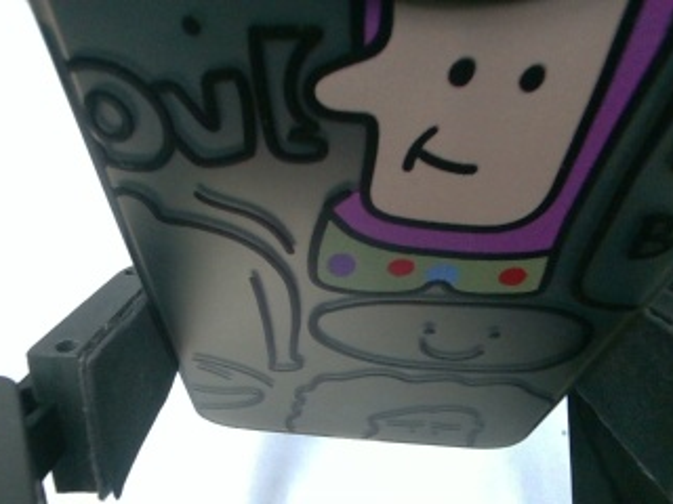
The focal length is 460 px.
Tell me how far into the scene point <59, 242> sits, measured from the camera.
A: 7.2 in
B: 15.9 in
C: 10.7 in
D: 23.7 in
A
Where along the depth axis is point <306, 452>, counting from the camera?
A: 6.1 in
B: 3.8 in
A
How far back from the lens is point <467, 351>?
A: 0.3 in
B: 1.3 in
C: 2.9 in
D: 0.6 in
C
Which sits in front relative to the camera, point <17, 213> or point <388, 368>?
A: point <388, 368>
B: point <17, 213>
A
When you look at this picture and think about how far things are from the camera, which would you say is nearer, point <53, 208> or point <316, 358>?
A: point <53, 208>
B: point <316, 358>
B
